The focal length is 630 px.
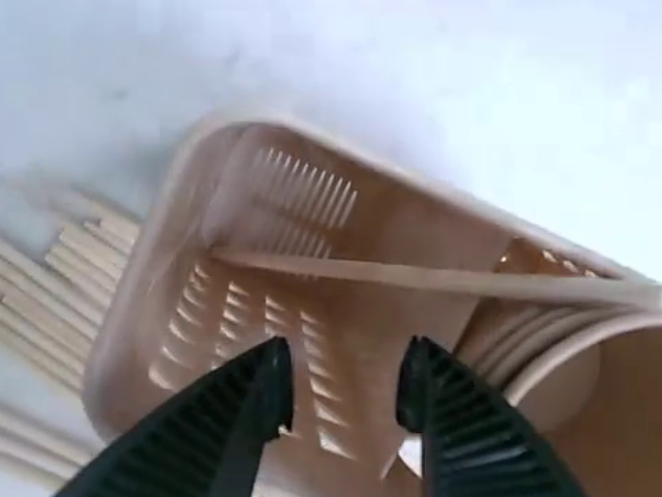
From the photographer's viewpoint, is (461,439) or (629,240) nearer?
(461,439)

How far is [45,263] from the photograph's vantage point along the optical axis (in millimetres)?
280

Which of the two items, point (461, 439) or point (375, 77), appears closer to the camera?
point (461, 439)

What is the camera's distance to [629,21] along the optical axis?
1.242 ft

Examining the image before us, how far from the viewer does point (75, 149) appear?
288 millimetres

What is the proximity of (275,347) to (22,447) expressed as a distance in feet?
0.654

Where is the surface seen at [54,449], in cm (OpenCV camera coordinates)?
(-12.2, 8.8, 27.5)

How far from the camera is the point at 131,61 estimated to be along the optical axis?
0.300 meters

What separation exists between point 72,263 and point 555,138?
26.2 centimetres

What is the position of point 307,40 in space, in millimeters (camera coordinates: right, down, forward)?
(-12, -107, 325)

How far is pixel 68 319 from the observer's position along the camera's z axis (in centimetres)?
27.9

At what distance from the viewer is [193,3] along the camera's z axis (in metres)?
0.312

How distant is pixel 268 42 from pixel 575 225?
0.634 feet

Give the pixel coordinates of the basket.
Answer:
[170, 271]

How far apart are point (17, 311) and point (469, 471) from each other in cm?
24.3

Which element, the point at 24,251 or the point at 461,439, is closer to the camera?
the point at 461,439

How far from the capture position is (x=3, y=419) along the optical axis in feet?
0.891

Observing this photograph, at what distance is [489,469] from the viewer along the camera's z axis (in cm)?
9.3
